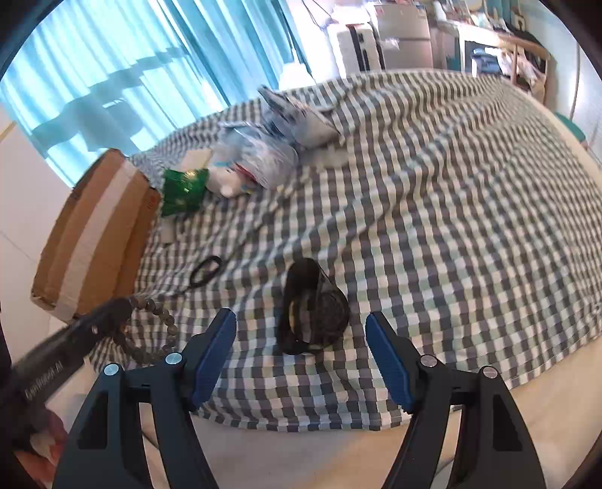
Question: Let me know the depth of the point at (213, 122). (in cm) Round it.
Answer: Looks like 40 cm.

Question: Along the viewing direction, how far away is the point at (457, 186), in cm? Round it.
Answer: 21 cm.

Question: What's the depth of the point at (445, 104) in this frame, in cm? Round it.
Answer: I'd say 27 cm.

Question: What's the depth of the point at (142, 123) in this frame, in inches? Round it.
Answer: It's 37 in away.

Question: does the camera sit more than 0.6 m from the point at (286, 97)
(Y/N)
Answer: N

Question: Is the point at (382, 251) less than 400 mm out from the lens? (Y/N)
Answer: Y

